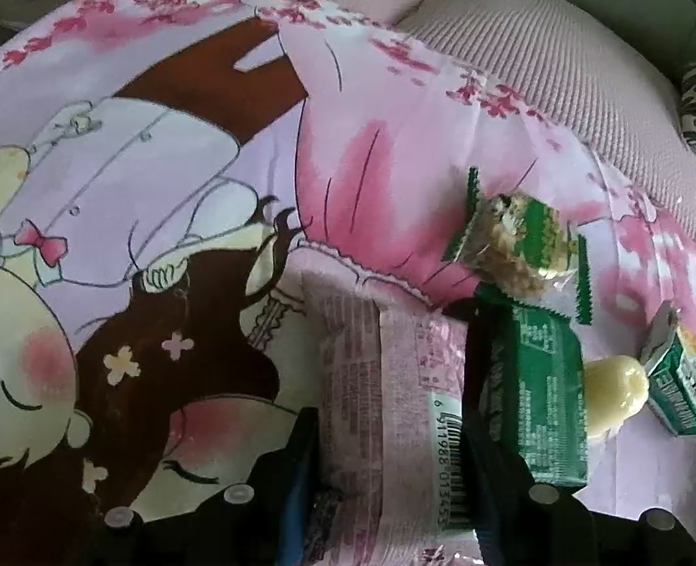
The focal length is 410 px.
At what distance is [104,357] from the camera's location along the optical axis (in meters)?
0.120

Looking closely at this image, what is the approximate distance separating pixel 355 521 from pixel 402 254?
112 millimetres

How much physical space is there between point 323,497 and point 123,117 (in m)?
0.174

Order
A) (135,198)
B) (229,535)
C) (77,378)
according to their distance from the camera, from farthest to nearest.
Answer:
(135,198)
(77,378)
(229,535)

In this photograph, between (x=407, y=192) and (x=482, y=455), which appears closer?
(x=482, y=455)

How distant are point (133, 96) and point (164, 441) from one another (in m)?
0.154

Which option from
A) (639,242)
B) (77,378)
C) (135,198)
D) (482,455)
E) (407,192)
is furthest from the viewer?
(639,242)

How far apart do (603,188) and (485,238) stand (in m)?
0.145

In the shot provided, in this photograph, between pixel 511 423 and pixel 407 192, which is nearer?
pixel 511 423

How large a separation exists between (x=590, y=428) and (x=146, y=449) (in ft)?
0.571

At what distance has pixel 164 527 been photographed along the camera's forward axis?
2.54 inches

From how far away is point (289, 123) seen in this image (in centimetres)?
17.8

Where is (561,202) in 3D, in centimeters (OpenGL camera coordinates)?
(12.7, 5.1, -21.5)

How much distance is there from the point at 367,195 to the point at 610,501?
18.2 cm

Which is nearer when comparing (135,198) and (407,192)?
(135,198)

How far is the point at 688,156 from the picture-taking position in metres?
0.327

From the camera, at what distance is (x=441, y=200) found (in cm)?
18.6

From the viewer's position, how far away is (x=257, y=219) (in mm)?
153

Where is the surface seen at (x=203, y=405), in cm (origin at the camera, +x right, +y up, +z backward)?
(-4.9, -4.0, -12.5)

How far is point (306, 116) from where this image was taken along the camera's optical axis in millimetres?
183

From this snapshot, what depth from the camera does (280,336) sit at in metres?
0.141

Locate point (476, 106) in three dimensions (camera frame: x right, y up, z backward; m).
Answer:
(0.081, 0.118, -0.237)

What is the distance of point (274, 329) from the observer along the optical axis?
0.141 metres
